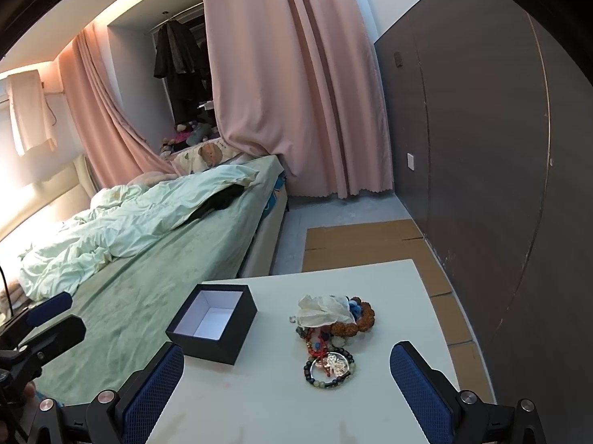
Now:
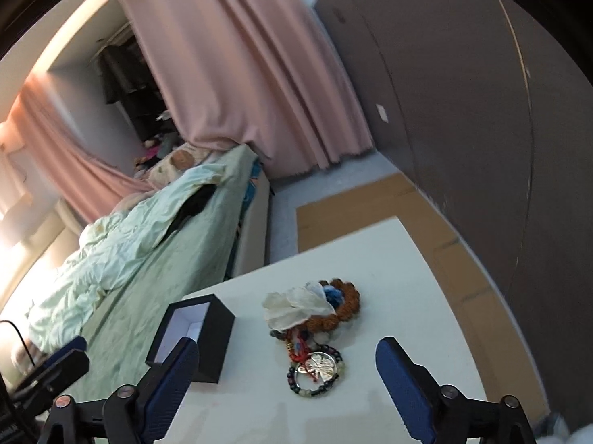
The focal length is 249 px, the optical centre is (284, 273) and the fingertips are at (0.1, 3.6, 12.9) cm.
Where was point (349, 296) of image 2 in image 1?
[367, 313]
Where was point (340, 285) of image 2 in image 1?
[359, 302]
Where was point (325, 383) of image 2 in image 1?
[338, 378]
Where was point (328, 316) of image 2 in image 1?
[350, 324]
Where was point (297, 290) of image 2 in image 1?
[325, 299]
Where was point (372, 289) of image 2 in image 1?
[384, 312]
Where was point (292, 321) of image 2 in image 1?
[319, 322]
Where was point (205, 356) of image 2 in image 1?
[230, 338]
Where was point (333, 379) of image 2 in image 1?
[345, 376]
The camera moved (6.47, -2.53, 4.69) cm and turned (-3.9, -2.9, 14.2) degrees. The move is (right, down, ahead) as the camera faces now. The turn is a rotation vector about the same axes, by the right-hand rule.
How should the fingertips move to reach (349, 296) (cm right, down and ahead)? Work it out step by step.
In image 1: (367, 313)
Lens distortion: too large to triangulate
Estimated depth ≈ 28.0 cm
Right of the camera ≈ 7.5 cm
Down from the camera ≈ 2.7 cm
From the fingertips = (right, down, depth) - fingertips = (7.5, 2.7, 28.0) - (0.1, 3.6, 12.9) = (7.4, -0.9, 15.1) cm
Between the fingers? no
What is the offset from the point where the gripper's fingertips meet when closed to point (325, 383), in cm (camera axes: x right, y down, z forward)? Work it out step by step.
In image 1: (338, 378)
Lens distortion: too large to triangulate
Estimated depth ≈ 23.5 cm
Right of the camera ≈ 4.2 cm
Down from the camera ≈ 11.3 cm
From the fingertips = (right, down, depth) - fingertips = (4.2, 11.3, 23.5) - (0.1, 3.6, 12.9) = (4.1, 7.7, 10.6) cm
Between the fingers? no
